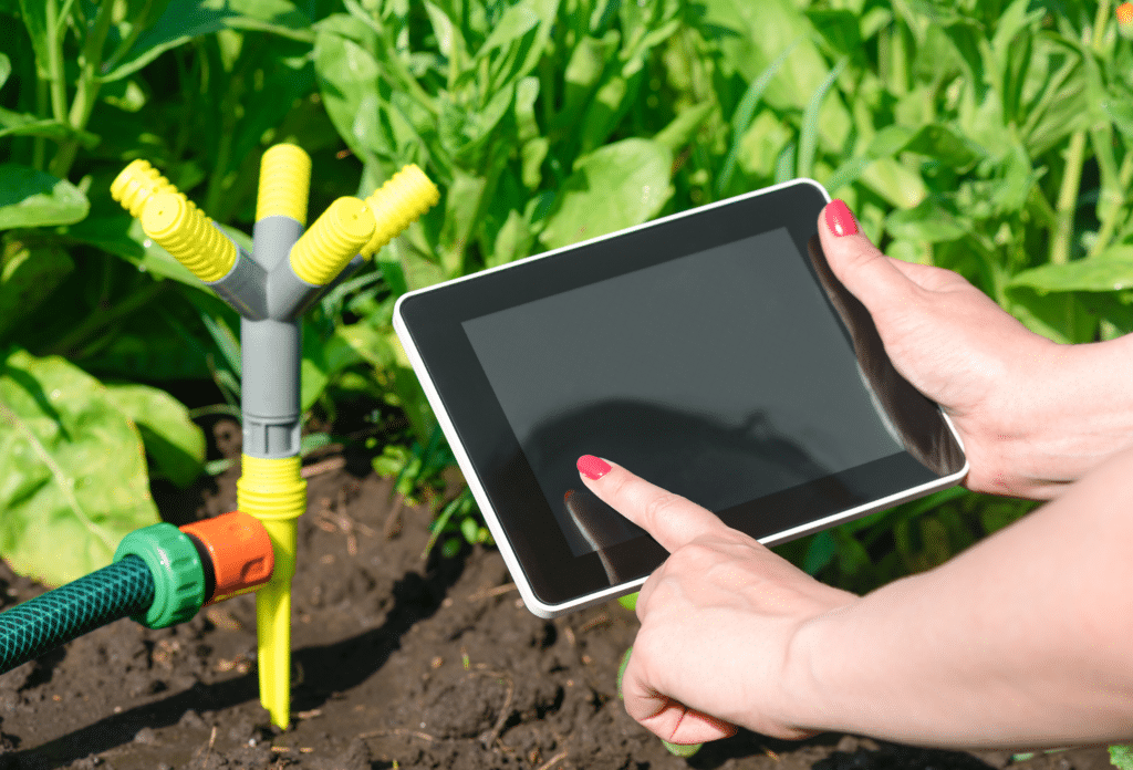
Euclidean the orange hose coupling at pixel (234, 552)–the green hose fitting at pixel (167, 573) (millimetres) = 24
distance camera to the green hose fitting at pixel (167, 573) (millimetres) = 409
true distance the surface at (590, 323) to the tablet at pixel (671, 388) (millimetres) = 39
